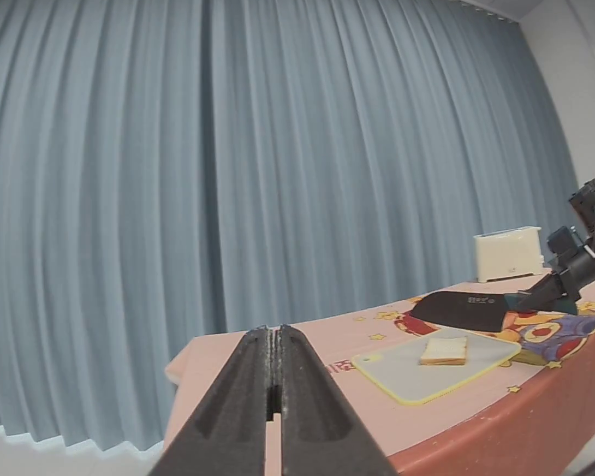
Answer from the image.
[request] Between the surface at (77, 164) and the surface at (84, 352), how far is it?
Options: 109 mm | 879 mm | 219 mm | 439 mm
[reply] 879 mm
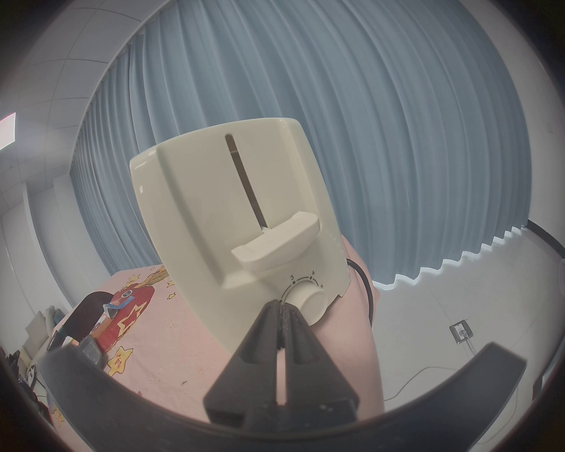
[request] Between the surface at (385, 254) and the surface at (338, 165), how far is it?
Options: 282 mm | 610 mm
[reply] 610 mm
